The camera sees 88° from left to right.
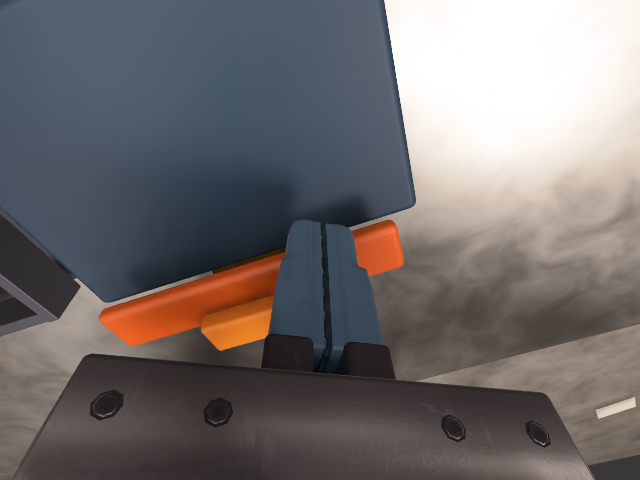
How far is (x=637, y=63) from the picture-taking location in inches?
7.81

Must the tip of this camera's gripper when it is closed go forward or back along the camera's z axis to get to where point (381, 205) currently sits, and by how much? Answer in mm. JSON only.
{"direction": "forward", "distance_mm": 22}

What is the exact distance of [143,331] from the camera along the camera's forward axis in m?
0.156

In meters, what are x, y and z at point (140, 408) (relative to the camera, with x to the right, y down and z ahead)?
(-0.030, 0.028, 0.055)

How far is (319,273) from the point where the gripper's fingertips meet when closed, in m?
0.033

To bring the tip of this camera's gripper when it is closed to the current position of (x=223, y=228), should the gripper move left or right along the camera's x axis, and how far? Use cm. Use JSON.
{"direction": "left", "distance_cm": 4.2}

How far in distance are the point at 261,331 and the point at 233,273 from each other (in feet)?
0.097

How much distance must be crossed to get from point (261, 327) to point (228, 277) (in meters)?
0.027

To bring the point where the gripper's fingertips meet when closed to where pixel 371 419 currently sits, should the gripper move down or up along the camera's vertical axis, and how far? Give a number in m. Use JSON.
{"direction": "down", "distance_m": 0.025}

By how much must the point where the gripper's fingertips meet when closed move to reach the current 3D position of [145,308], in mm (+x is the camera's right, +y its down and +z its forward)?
(-75, 22, 15)

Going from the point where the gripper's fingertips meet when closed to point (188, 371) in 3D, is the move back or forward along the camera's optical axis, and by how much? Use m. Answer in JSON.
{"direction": "back", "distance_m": 0.070}

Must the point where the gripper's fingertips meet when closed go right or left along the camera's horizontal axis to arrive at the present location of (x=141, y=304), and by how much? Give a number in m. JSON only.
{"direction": "left", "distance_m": 0.077}

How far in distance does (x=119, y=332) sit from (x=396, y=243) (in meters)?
0.133

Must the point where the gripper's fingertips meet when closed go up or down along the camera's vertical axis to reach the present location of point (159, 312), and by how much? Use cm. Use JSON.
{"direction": "down", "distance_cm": 2.5}

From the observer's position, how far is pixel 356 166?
0.140m

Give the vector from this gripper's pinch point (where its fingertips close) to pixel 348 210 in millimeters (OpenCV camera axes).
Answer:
(16, -22, 21)

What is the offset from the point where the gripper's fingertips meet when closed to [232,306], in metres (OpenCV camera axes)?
(-0.038, 0.023, 0.020)

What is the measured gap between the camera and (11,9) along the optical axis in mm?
99

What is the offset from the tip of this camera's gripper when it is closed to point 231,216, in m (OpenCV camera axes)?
(-0.037, -0.018, 0.018)

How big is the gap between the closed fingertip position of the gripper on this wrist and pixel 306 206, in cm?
3.0
